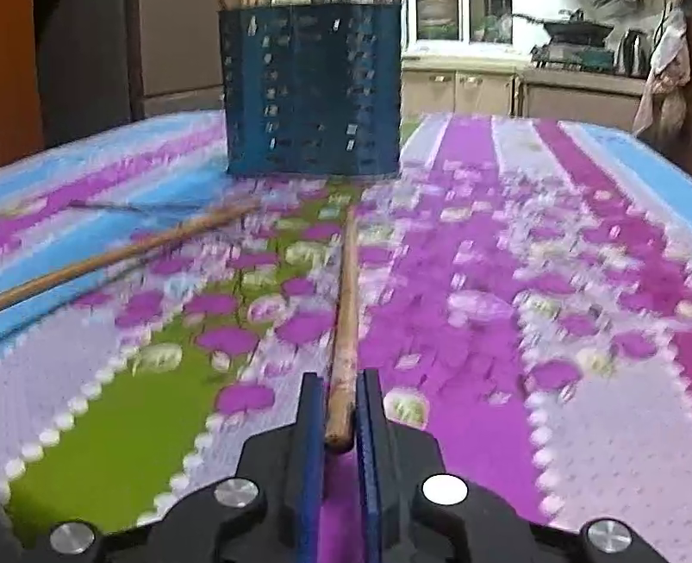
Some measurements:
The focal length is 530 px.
I need to know which is nearer the camera, pixel column 289, row 36 or pixel column 671, row 32. Reply in plain English. Looking at pixel column 289, row 36 and pixel column 671, row 32, the camera sits closer to pixel column 289, row 36.
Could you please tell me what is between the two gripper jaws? The end of a wooden stick
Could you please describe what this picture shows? A black gripper is positioned around one of the thin wooden sticks on a patterned tablecloth, with a dark blue perforated container behind it and a kitchen counter in the background.
Pixel column 508, row 519 or pixel column 285, row 435: which one is nearer the camera? Reply in plain English. Out of pixel column 508, row 519 and pixel column 285, row 435, closest to the camera is pixel column 508, row 519.
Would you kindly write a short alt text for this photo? A gripper reaches over a colorful striped and floral tablecloth in a kitchen.
Identify whichever of pixel column 512, row 26 and the point at column 312, row 90 lies farther from the camera. Reply in plain English. Out of pixel column 512, row 26 and the point at column 312, row 90, the one further from the camera is pixel column 512, row 26.
I need to know which of pixel column 632, row 3 and pixel column 545, row 135 is farther from the camera. Reply in plain English. Of pixel column 632, row 3 and pixel column 545, row 135, the camera is farther from pixel column 632, row 3.
